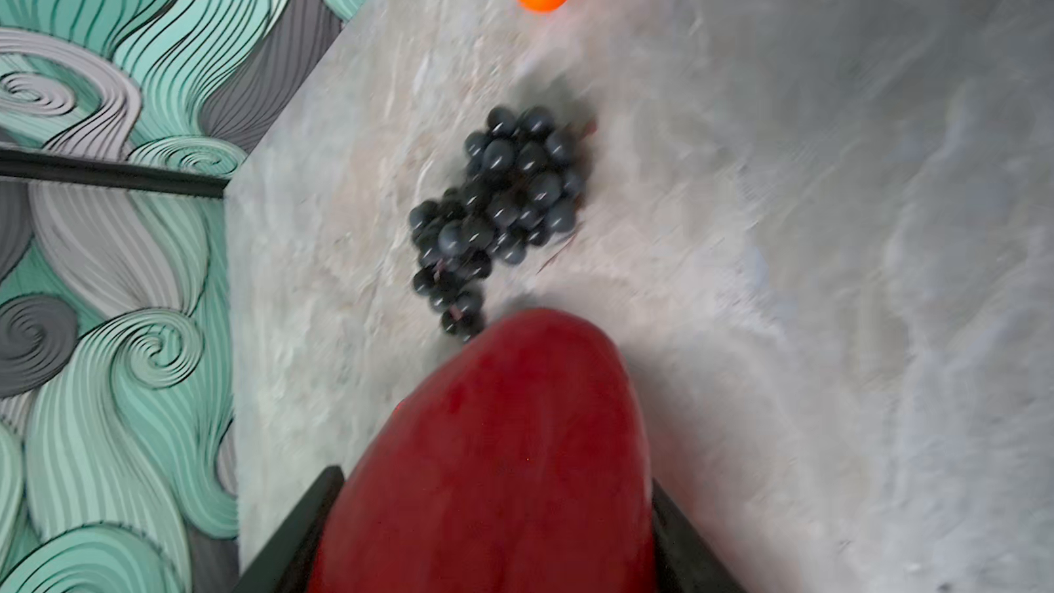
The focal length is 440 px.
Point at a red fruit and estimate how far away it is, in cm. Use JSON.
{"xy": [500, 495], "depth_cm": 6.6}
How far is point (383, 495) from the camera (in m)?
0.068
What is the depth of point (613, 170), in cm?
25.1
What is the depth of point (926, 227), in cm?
16.2
